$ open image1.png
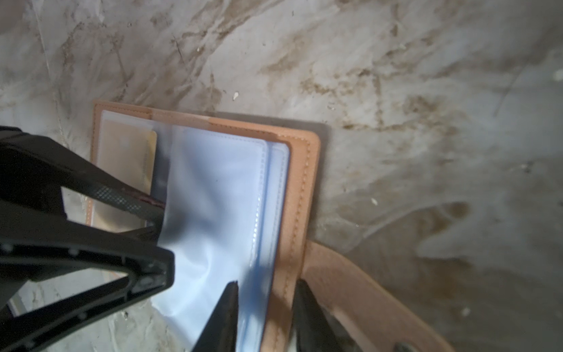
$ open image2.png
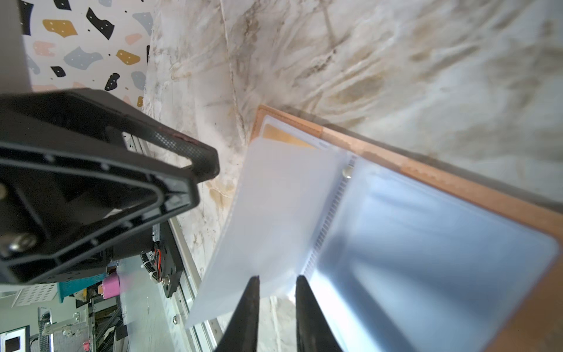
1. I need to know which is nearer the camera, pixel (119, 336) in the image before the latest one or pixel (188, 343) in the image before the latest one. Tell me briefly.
Looks like pixel (188, 343) in the image before the latest one.
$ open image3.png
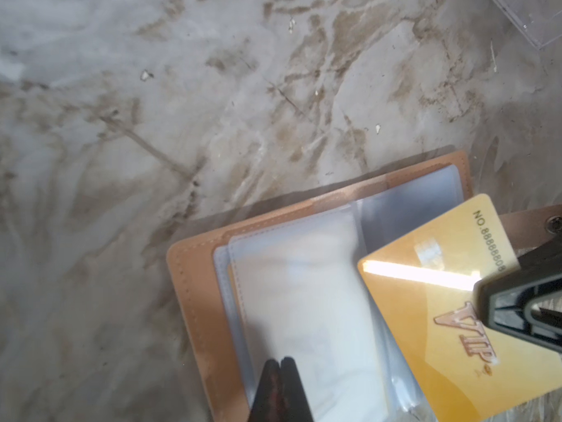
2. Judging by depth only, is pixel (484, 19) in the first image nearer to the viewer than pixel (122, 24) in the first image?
Yep.
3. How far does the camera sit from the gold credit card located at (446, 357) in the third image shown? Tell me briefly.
Maybe 11.9 cm.
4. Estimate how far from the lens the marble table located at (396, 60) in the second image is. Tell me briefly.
I'd say 9.0 cm.
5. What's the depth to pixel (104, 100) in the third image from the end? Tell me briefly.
Roughly 15.6 cm from the viewpoint.
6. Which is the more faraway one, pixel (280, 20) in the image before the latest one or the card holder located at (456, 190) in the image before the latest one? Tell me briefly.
Pixel (280, 20) in the image before the latest one is further away.
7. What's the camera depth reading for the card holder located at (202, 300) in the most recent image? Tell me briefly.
Depth: 9.6 cm.
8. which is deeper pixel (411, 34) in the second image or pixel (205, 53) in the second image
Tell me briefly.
Pixel (205, 53) in the second image.
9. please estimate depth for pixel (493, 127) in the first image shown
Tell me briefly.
About 7.2 cm from the camera.
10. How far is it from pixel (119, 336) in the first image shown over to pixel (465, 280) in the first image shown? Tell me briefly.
My estimate is 20.2 cm.
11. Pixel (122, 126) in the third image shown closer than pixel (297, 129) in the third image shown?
Yep.
